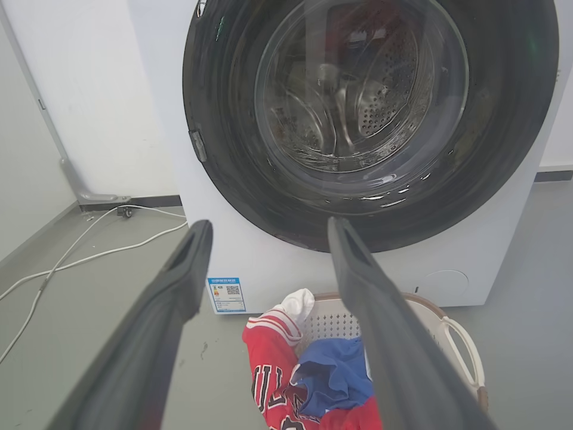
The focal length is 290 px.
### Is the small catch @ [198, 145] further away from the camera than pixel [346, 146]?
No.

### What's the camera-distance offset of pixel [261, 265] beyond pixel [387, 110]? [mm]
126 mm.

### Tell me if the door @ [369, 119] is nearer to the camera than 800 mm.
Yes.

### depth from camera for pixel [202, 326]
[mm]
709 mm.

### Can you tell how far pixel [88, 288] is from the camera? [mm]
860 mm.

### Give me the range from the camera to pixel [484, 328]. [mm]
638 mm.

